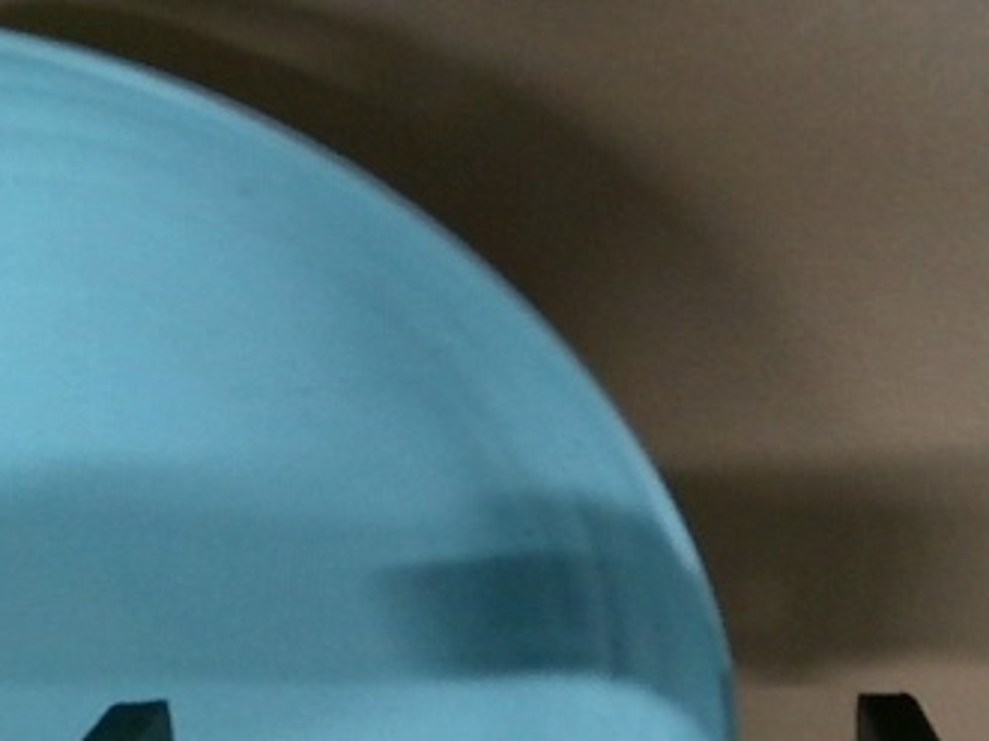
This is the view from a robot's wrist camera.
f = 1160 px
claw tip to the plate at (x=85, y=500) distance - 2.7 inches
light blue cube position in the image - light blue cube not found
